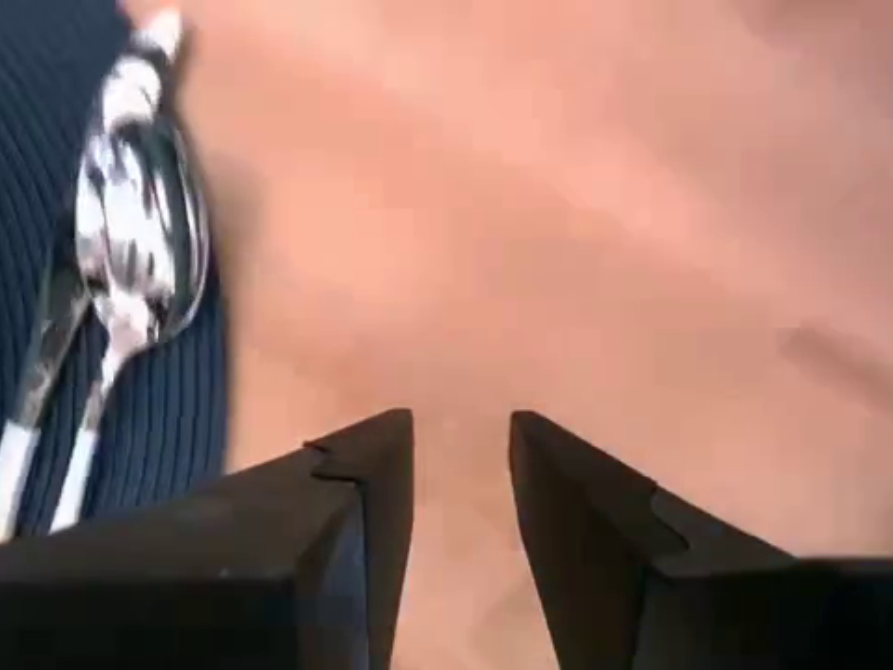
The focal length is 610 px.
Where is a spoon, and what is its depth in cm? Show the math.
Location: (138, 177)
Edge pixels: (80, 269), (204, 278)
Apparent size = sqrt((204 - 80)^2 + (278 - 269)^2) = 124 px
Physical size: about 3.7 cm
Depth = focal length * physical size / apparent size = 610 * 3.7 / 124 = 18.2 cm
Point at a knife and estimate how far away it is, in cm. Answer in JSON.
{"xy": [38, 363], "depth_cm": 18.8}
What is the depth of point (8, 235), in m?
0.190
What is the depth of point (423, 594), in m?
0.185
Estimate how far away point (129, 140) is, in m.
0.176
